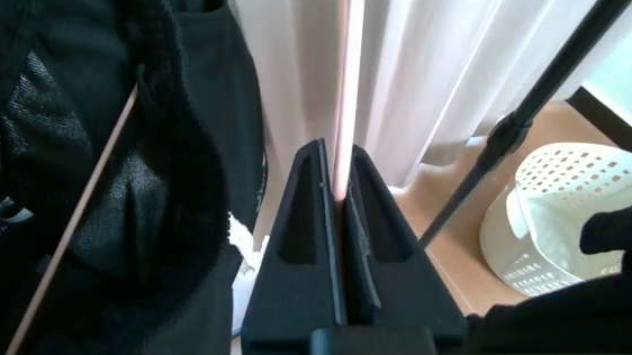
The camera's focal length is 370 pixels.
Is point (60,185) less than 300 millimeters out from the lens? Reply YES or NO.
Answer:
YES.
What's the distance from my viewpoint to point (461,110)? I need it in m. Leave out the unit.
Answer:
1.001
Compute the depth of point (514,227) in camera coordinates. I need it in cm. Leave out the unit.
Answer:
93.4
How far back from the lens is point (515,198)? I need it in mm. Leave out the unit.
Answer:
956
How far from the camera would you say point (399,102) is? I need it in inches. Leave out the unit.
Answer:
32.4
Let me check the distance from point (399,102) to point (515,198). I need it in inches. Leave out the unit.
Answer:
16.3
